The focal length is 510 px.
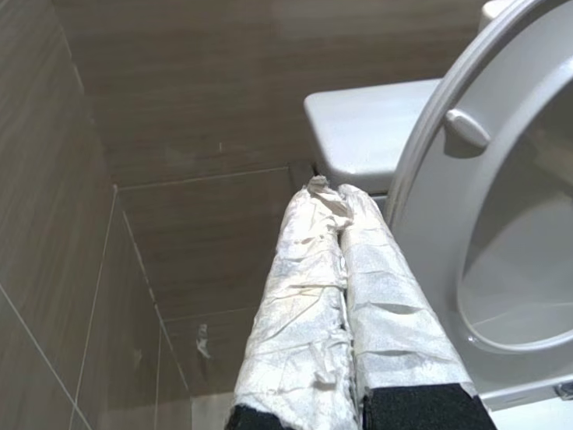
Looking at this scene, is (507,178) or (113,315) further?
(113,315)

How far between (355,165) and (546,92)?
0.558ft

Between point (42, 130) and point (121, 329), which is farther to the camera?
point (121, 329)

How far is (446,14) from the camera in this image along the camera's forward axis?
67.9cm

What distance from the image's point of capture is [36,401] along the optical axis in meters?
0.417

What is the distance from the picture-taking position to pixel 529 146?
44.9cm

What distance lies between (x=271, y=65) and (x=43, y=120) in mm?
305

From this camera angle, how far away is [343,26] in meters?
0.667

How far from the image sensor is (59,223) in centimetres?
52.7

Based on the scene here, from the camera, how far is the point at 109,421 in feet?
1.951

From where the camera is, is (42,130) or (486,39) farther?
(42,130)

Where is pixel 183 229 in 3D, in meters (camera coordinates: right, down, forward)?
(-0.172, 0.025, 0.844)

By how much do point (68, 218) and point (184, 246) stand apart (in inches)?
12.87

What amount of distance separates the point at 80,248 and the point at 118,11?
28.9cm

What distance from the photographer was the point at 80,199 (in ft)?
1.969

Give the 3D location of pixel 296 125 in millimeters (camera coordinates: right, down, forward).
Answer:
(15, -132, 751)

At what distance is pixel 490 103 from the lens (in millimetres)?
414

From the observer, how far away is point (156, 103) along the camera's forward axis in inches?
27.34

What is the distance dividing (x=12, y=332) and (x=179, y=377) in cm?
73.0

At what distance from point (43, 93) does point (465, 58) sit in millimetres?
412

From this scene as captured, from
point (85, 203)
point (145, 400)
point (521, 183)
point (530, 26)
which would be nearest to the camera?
point (530, 26)

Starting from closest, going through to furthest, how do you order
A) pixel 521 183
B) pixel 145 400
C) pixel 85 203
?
1. pixel 521 183
2. pixel 85 203
3. pixel 145 400

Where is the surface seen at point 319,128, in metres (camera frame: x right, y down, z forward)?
(0.036, -0.093, 0.547)
